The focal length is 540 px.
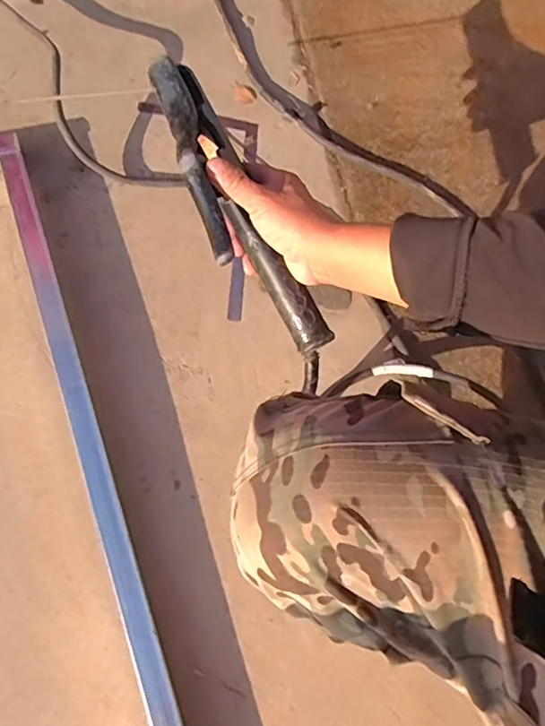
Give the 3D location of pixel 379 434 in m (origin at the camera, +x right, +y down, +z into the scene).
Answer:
(0.068, 0.045, 0.345)

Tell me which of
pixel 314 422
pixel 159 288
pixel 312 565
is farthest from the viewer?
pixel 159 288

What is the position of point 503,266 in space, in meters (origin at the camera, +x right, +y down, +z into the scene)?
(0.161, -0.067, 0.378)

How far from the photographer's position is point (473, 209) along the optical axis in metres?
0.869

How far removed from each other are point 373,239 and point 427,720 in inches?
22.06

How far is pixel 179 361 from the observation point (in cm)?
70.7

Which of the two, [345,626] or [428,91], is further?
[428,91]

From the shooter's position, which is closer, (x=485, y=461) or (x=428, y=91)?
(x=485, y=461)

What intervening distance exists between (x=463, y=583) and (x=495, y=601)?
0.066 ft

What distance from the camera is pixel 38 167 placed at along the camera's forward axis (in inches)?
29.37

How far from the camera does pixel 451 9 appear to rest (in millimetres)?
994

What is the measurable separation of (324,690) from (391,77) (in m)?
0.917

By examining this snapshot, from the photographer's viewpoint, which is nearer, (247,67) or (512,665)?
(512,665)

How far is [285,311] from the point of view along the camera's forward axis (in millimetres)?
497

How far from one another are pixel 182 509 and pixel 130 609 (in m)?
0.121

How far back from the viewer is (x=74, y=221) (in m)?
0.733

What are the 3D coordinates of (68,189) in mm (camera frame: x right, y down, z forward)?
(-279, -237, 743)

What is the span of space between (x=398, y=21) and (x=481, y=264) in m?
0.790

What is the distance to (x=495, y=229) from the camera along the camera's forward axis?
0.386m

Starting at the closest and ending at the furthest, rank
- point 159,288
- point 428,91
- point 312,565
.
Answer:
1. point 312,565
2. point 159,288
3. point 428,91

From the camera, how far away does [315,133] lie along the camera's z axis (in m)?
0.845

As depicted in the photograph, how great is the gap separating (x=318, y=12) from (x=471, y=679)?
38.56 inches

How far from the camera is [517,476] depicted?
348 mm
